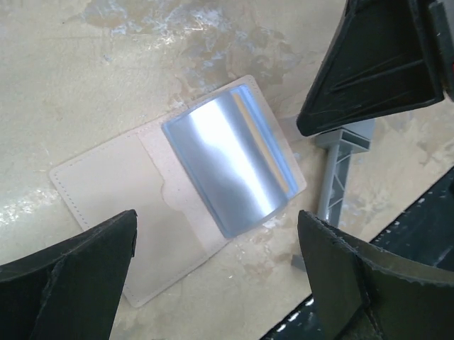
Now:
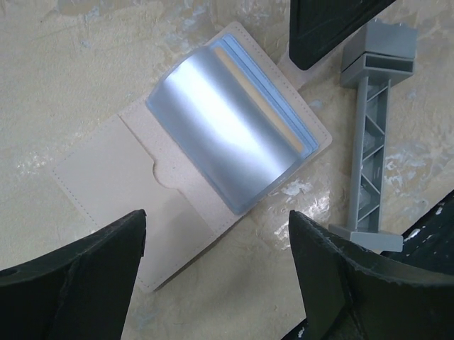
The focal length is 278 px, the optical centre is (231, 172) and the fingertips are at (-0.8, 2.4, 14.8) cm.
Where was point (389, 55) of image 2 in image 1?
[356, 133]
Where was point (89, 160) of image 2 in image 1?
[96, 170]
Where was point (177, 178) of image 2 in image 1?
[180, 200]
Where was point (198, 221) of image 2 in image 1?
[195, 241]
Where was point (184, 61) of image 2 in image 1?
[212, 101]
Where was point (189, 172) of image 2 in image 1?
[191, 196]
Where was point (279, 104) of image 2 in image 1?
[275, 152]
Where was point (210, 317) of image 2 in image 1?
[187, 333]
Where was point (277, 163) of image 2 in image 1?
[270, 200]
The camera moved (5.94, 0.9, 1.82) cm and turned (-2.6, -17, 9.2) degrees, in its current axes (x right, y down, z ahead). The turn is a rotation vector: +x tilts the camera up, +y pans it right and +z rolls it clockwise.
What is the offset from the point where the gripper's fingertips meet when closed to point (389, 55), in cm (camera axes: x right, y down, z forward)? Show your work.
Same point in image 1: (356, 133)
Lens distortion: small
With the camera's turn undone = (356, 133) rotated by (2.6, 17, -9.2) degrees = (464, 79)
Parallax in x = 464 − 389 = 75 px
Pixels from centre = 464 − 231 = 233 px
Depth = (focal length × move right − pixels from centre × move ahead) / parallax = (278 × 5.94 − 233 × 1.82) / 75 = (1651.32 − 424.06) / 75 = 1227.26 / 75 = 16.4 cm
Right of the camera = (x − centre x) × depth / focal length = (389 − 231) × 16.4 / 278 = 9.3 cm
Down from the camera = (y − centre y) × depth / focal length = (55 − 172) × 16.4 / 278 = -6.9 cm
Offset = (right, down, depth) − fingertips = (9.3, -6.9, 16.4) − (-0.8, 2.4, 14.8) = (10.1, -9.3, 1.6) cm
Is that point where the fingertips would close? no
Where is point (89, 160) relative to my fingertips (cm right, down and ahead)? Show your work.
Same point in image 1: (96, 170)
Lens distortion: small
With the camera's turn undone = (96, 170) rotated by (2.6, 17, -9.2) degrees = (187, 172)
Parallax in x = 187 − 89 = 98 px
Pixels from centre = 187 − 231 = -44 px
Depth = (focal length × move right − pixels from centre × move ahead) / parallax = (278 × 5.94 − (-44) × 1.82) / 98 = (1651.32 − (-80.08)) / 98 = 1731.4 / 98 = 17.7 cm
Right of the camera = (x − centre x) × depth / focal length = (89 − 231) × 17.7 / 278 = -9.0 cm
Down from the camera = (y − centre y) × depth / focal length = (160 − 172) × 17.7 / 278 = -0.8 cm
Offset = (right, down, depth) − fingertips = (-9.0, -0.8, 17.7) − (-0.8, 2.4, 14.8) = (-8.2, -3.2, 2.9) cm
Is that point where the fingertips would close? no
